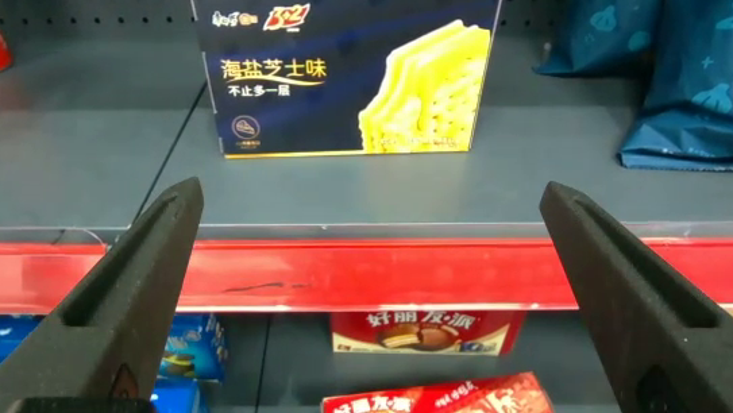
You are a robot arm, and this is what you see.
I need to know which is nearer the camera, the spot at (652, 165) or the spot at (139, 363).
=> the spot at (139, 363)
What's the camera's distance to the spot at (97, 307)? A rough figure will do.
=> Maybe 77 mm.
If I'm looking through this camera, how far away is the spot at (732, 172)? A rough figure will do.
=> Estimated at 290 mm.
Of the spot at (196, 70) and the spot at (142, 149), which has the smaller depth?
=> Going with the spot at (142, 149).
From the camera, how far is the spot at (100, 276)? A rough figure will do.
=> I'd say 81 mm.
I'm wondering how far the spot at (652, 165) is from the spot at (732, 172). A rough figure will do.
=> Looks like 49 mm.
